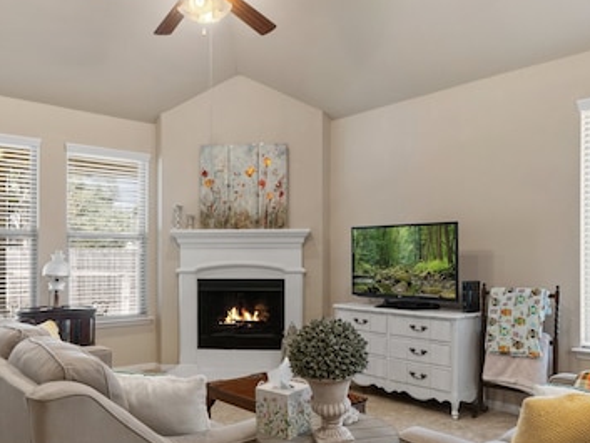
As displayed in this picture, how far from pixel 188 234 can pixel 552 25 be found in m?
3.53

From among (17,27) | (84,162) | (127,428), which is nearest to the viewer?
(127,428)

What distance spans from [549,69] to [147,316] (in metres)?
4.29

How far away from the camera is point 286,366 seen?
177 cm

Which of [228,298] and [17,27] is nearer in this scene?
[17,27]

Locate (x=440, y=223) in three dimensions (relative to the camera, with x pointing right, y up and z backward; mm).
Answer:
(1199, -24, -4612)

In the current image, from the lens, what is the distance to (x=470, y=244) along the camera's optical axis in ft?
15.4

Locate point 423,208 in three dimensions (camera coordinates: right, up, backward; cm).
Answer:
(114, 11, -497)

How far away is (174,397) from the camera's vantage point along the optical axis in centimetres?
173

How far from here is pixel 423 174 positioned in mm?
5001

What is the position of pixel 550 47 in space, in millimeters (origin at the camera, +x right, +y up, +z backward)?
(1834, 1241, -4146)

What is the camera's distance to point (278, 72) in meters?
5.46

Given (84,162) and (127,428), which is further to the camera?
(84,162)

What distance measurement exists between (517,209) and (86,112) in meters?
4.05

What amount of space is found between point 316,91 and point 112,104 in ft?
6.63

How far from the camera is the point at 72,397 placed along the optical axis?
1.40 m

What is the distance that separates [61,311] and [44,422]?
3.55 m

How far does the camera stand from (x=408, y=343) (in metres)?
4.41

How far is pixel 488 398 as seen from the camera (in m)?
4.43

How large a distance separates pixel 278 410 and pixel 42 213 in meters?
4.10

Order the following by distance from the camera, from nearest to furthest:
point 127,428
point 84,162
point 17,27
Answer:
1. point 127,428
2. point 17,27
3. point 84,162

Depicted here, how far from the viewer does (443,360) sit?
13.7 ft
